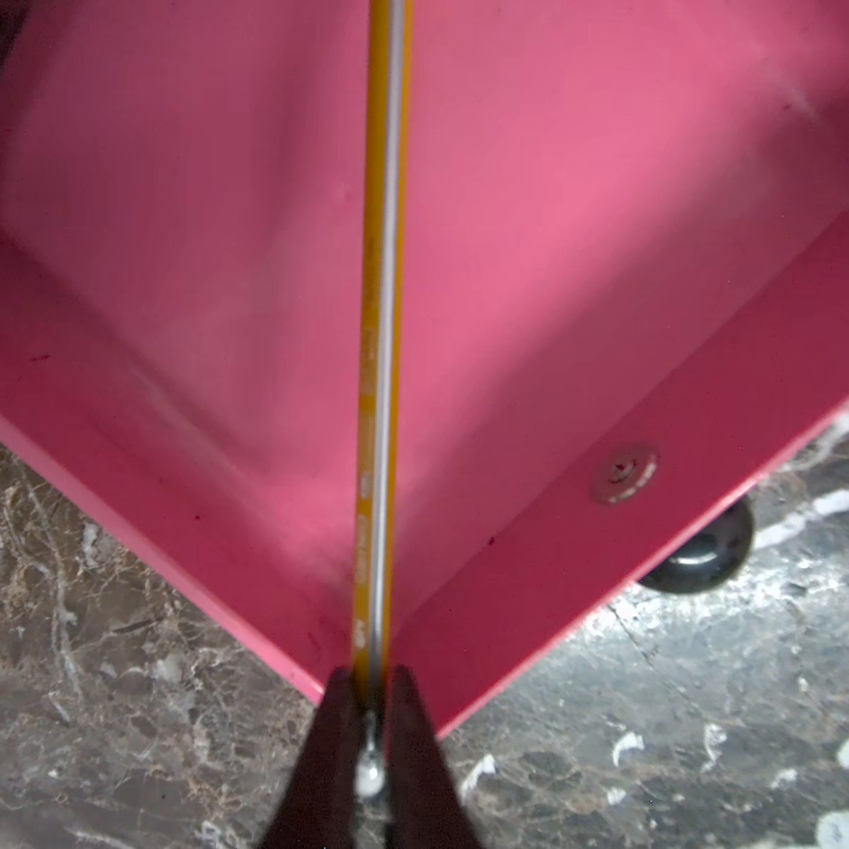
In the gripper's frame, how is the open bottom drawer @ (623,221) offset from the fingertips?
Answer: Right by 5.7 cm; up by 7.8 cm; forward by 5.2 cm
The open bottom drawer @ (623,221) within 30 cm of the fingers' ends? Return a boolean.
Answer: True
